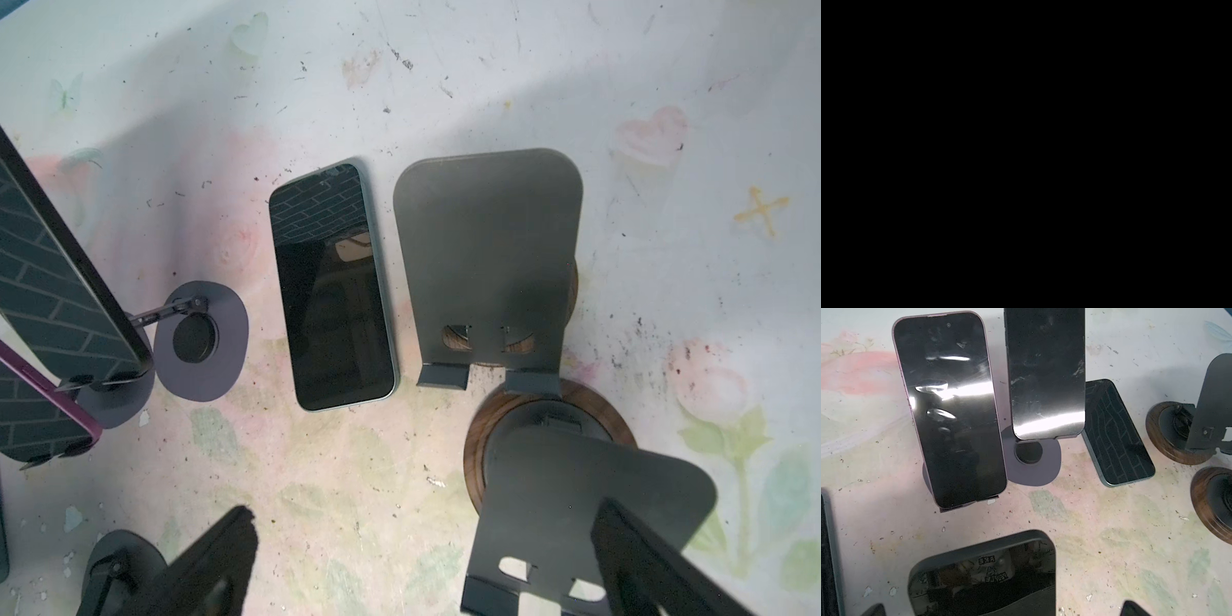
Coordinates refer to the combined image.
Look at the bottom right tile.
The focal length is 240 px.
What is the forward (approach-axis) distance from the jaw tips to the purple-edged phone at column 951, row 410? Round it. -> 14 centimetres
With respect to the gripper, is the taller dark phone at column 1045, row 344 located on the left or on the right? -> right
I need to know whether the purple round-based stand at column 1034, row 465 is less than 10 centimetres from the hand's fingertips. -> no
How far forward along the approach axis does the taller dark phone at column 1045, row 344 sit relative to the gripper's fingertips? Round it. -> 17 centimetres
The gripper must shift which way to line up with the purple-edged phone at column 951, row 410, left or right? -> left
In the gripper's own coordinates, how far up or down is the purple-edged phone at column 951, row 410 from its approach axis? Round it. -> up: 4 centimetres
